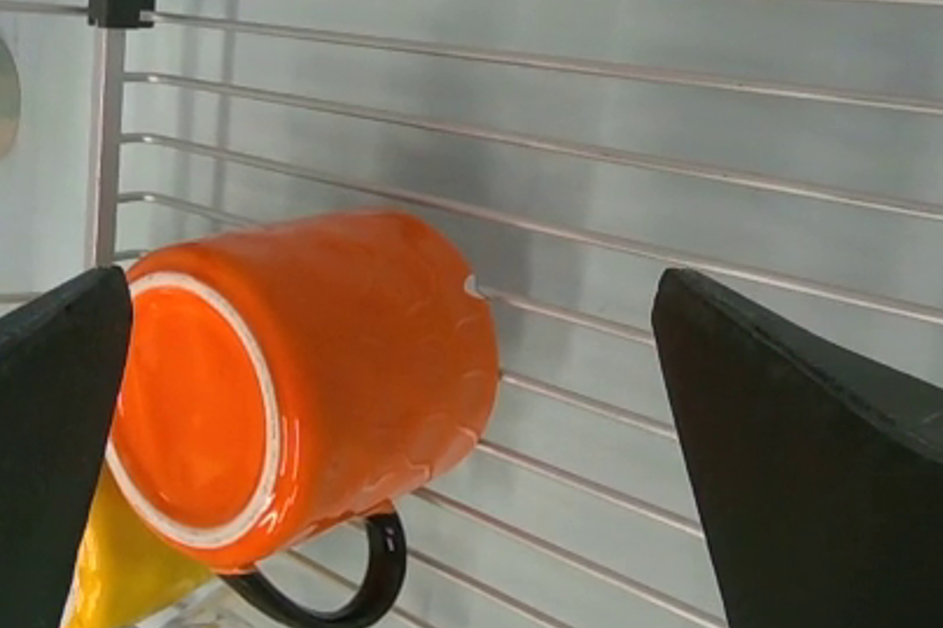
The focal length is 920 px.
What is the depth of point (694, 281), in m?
0.135
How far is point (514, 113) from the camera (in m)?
0.311
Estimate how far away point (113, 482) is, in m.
0.264
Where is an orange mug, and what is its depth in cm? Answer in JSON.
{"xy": [311, 374], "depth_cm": 21.3}
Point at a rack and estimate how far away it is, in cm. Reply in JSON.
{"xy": [629, 113], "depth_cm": 28.8}
